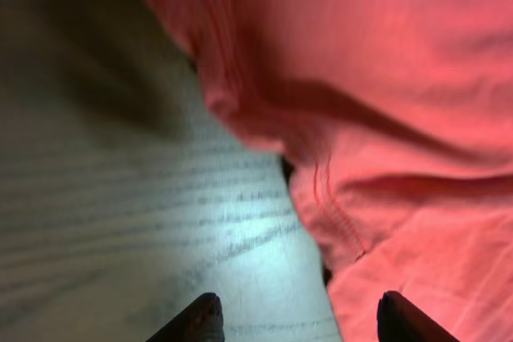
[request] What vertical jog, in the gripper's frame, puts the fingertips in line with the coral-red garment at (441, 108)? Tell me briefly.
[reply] Just 38 mm up.
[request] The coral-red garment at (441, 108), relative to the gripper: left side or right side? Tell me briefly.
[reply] Right!
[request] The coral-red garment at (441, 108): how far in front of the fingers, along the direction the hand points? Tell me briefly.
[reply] About 83 mm along the axis.
